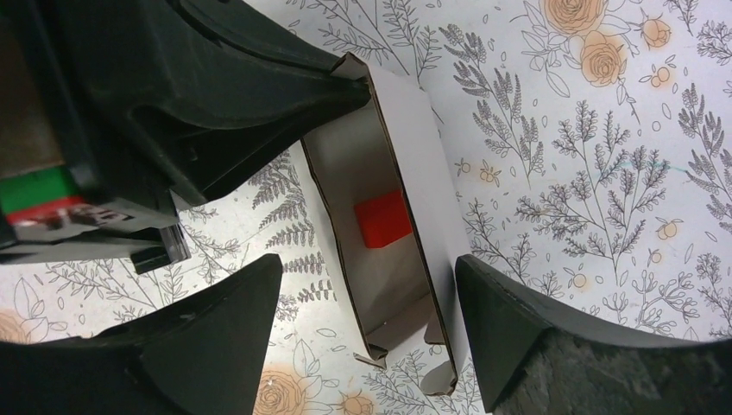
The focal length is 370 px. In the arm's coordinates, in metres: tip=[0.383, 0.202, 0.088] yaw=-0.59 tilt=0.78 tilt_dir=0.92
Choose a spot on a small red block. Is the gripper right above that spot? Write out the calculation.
Small red block: pixel (382, 216)
Going straight down, the gripper lands at: (363, 240)
Error right in the image ≈ 0.010 m
Error up in the image ≈ 0.013 m
Image right, in the arm's axes = (cos(yaw), sin(yaw)) = (cos(-0.59), sin(-0.59)) = (0.831, -0.556)
Image up, in the arm's axes = (-sin(yaw), cos(yaw)) = (0.556, 0.831)
Move = error right * image right + error up * image up = 0.010 * (0.831, -0.556) + 0.013 * (0.556, 0.831) = (0.016, 0.005) m
Goal = tip + move = (0.383, 0.202) + (0.016, 0.005) = (0.399, 0.207) m
Length of the move = sqrt(0.016^2 + 0.005^2) = 0.017 m
Lined up (within 0.02 m)? 0.017 < 0.02, so yes
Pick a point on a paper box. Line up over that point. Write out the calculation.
Paper box: pixel (372, 155)
Going straight down, the gripper lands at: (363, 240)
Error right in the image ≈ 0.006 m
Error up in the image ≈ 0.044 m
Image right, in the arm's axes = (cos(yaw), sin(yaw)) = (cos(-0.59), sin(-0.59)) = (0.831, -0.556)
Image up, in the arm's axes = (-sin(yaw), cos(yaw)) = (0.556, 0.831)
Move = error right * image right + error up * image up = 0.006 * (0.831, -0.556) + 0.044 * (0.556, 0.831) = (0.029, 0.033) m
Goal = tip + move = (0.383, 0.202) + (0.029, 0.033) = (0.412, 0.235) m
Length of the move = sqrt(0.029^2 + 0.033^2) = 0.044 m
Lined up to begin with (within 0.02 m)? 0.044 >= 0.02, so no
